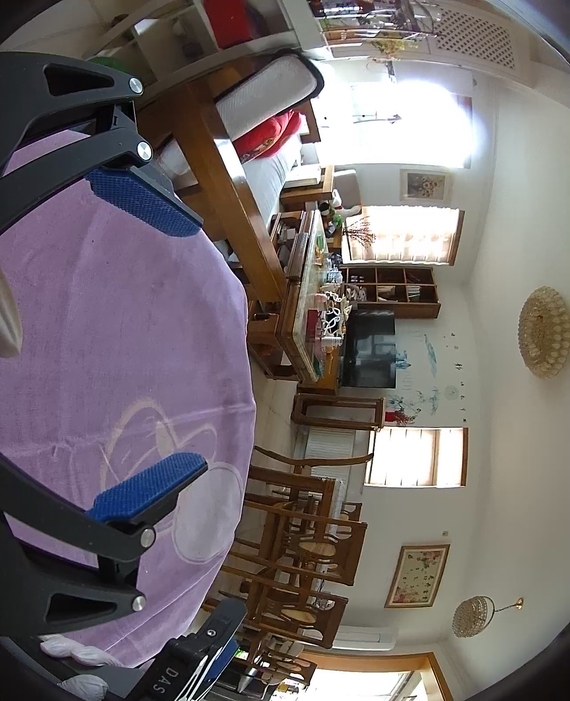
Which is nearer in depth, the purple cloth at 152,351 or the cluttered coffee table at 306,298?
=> Looking at the purple cloth at 152,351 and the cluttered coffee table at 306,298, what sits nearer the lens is the purple cloth.
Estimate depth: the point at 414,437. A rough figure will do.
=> The range from the camera to the point at 414,437 is 309 cm.
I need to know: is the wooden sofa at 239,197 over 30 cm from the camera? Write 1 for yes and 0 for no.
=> 1
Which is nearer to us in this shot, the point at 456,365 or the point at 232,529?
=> When the point at 456,365 and the point at 232,529 are compared by distance to the camera, the closer is the point at 232,529.
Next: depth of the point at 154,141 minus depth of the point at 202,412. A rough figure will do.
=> With the point at 202,412 set to zero depth, the point at 154,141 sits at 28 cm.
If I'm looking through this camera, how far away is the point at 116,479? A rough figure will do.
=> By my estimate, the point at 116,479 is 19 cm from the camera.
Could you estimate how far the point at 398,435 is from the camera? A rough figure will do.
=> The point at 398,435 sits 317 cm from the camera.
